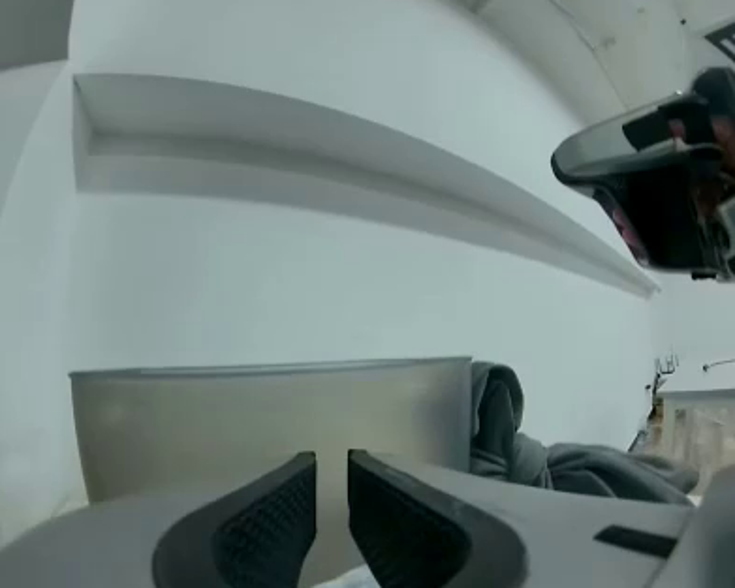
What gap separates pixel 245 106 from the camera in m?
0.455

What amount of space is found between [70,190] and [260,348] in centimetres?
46.5

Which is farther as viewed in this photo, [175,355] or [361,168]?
[361,168]

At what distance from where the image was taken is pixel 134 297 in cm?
38.5

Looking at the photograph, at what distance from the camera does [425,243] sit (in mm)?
775

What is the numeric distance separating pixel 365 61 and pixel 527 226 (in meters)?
0.880

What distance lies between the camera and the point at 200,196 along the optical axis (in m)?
0.482

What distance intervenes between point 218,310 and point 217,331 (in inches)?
1.49

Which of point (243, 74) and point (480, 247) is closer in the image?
point (243, 74)

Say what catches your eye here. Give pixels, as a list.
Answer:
- grey garment (529, 444)

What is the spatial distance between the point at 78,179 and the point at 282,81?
1.403 feet

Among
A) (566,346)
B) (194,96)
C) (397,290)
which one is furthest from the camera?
(566,346)

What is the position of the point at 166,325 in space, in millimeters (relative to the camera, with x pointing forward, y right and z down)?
(406, -339, 50)

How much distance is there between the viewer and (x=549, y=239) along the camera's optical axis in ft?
4.090

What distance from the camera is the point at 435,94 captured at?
0.713 metres

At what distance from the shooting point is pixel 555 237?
49.24 inches

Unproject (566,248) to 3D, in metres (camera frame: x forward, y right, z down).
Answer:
(1.352, 1.030, -0.244)

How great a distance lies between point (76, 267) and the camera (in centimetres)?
33.6
